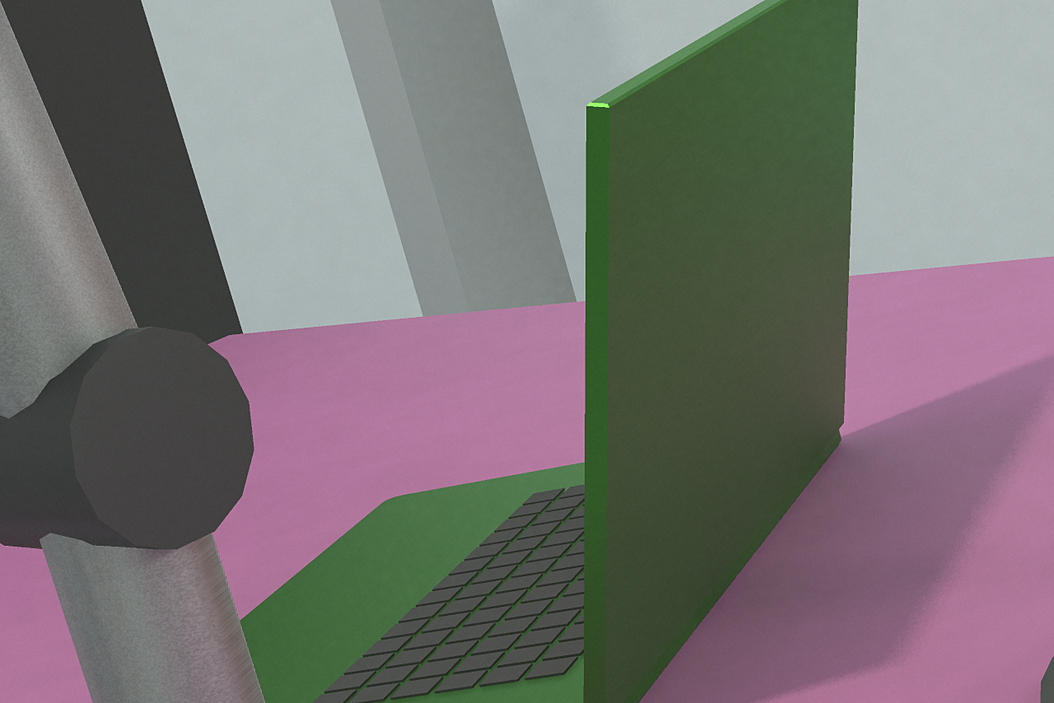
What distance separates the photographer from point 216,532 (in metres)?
1.43

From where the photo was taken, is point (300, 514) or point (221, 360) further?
point (300, 514)

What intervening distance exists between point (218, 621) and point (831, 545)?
316 millimetres

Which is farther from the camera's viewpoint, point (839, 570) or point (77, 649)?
point (839, 570)

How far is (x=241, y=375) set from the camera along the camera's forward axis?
74.83 inches

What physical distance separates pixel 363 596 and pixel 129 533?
343 mm

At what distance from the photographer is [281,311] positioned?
413.0 centimetres

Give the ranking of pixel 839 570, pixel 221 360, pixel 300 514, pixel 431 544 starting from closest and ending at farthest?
pixel 221 360
pixel 839 570
pixel 431 544
pixel 300 514

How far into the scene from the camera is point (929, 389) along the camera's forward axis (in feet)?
4.27

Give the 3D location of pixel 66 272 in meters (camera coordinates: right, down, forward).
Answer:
(-0.146, -0.025, 0.839)

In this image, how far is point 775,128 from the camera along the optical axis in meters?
1.07

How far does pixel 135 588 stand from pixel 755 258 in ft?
1.06

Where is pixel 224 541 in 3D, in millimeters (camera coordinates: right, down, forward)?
(-160, 101, 1406)

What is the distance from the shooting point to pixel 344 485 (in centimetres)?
145.8

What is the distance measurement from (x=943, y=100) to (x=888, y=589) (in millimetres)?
2861

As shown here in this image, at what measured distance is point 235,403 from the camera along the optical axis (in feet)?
2.85

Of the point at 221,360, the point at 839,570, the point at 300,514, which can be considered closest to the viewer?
the point at 221,360

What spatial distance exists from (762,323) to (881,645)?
0.585ft

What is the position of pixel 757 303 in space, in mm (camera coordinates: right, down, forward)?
(93, -20, 1074)

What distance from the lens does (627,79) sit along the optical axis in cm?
390.6

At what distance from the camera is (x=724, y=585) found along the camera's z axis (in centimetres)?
106.6

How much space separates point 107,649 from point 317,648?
0.25 m
